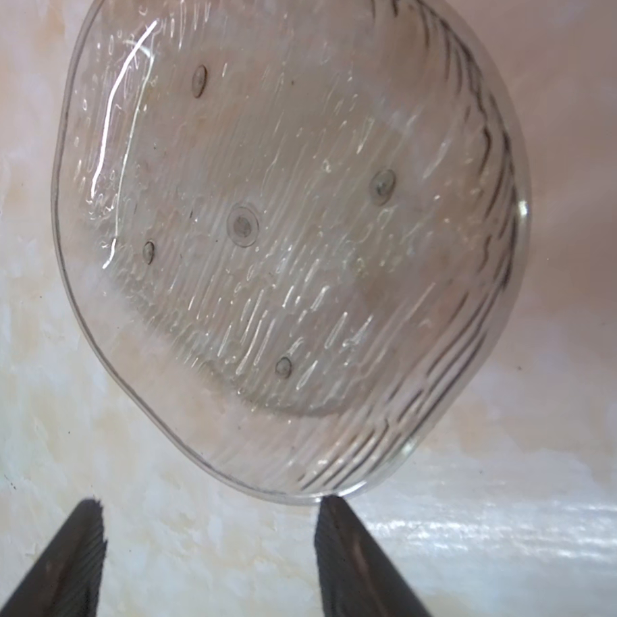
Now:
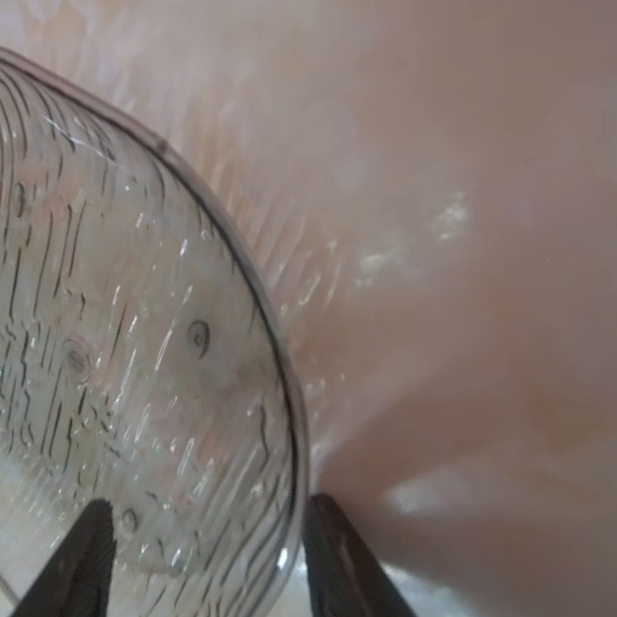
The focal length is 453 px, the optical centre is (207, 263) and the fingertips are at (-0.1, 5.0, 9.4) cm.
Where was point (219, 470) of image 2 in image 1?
[386, 311]
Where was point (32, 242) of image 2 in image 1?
[208, 120]
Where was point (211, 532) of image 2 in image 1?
[372, 367]
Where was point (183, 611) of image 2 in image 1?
[342, 436]
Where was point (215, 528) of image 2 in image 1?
[376, 363]
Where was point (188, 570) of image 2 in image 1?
[345, 403]
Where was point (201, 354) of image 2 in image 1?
[383, 202]
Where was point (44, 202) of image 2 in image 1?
[228, 80]
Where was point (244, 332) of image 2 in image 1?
[435, 173]
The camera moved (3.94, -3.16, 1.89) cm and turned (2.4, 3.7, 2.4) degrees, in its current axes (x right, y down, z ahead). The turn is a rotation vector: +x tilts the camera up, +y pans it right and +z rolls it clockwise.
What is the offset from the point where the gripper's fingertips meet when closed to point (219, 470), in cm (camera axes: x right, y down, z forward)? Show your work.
Same point in image 1: (386, 311)
Lens distortion: small
Without the rotation = (386, 311) rotated by (-2.4, -3.7, -2.4) degrees = (356, 322)
Shift in y = 322 - 470 = -148 px
Pixels from centre = 322 - 263 = 59 px
Depth = (focal length * move down - pixels from centre * move ahead) / shift = (453 * (-3.16) - 59 * 1.89) / (-148) = (-1431.48 - 111.51) / (-148) = -1542.99 / (-148) = 10.4 cm
Right of the camera: about 0.3 cm
Down from the camera: about 4.5 cm
From the fingertips = (right, down, depth) - fingertips = (0.3, 4.5, 10.4) - (-0.1, 5.0, 9.4) = (0.4, -0.5, 1.0) cm
Between the fingers? maybe
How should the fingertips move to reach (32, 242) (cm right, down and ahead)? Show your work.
Same point in image 1: (208, 120)
Lens distortion: small
Without the rotation = (208, 120) rotated by (-2.4, -3.7, -2.4) degrees = (173, 141)
Shift in x = 173 - 32 = 141 px
Pixels from centre = 173 - 207 = -34 px
Depth = (focal length * move right - pixels from centre * move ahead) / shift = (453 * 3.94 - (-34) * 1.89) / 141 = (1784.82 - (-64.26)) / 141 = 1849.08 / 141 = 13.1 cm
Right of the camera = (x - centre x) * depth / focal length = (32 - 207) * 13.1 / 453 = -5.1 cm
Down from the camera = (y - centre y) * depth / focal length = (242 - 263) * 13.1 / 453 = -0.6 cm
From the fingertips = (right, down, depth) - fingertips = (-5.1, -0.6, 13.1) - (-0.1, 5.0, 9.4) = (-5.0, -5.6, 3.7) cm
Between the fingers? no
